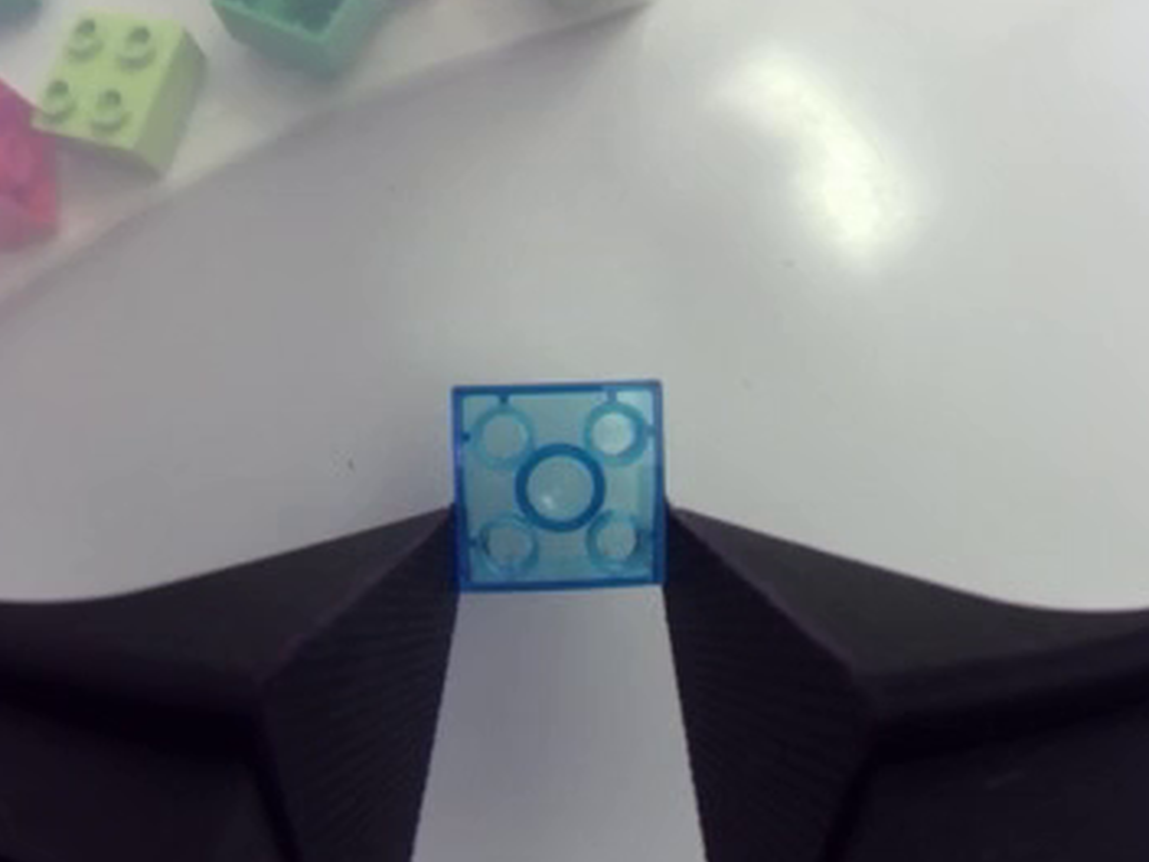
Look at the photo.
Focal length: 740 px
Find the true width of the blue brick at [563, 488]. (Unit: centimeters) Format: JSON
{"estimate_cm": 3.0}

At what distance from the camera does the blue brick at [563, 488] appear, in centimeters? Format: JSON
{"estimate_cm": 10.5}

